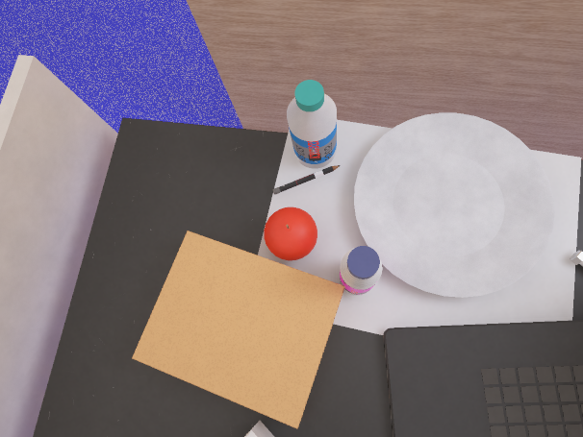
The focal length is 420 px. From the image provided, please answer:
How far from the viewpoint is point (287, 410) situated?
0.43 metres

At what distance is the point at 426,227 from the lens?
0.51 meters

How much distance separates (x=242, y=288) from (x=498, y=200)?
32.8cm

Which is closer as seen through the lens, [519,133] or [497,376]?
[497,376]

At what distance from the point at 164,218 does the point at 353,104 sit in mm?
659

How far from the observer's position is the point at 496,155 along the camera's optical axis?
519 mm

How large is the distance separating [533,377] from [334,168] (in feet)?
1.07

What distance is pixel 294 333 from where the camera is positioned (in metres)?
0.45

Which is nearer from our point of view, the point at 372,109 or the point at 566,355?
the point at 566,355

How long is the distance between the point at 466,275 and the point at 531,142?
79.9 centimetres

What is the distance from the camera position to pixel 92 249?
55.1cm

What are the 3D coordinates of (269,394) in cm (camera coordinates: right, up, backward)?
(-2.3, -18.5, -44.0)

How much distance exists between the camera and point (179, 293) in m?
0.48

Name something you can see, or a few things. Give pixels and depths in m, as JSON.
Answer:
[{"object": "box", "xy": [240, 327], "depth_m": 0.461}, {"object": "pencil", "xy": [305, 179], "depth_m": 0.539}, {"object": "bottle", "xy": [360, 270], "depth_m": 0.387}]

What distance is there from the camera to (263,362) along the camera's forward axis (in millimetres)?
449

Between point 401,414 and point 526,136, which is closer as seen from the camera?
point 401,414

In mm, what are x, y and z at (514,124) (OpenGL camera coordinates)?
(551, 233, -1026)

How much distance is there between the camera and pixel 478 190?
1.693ft
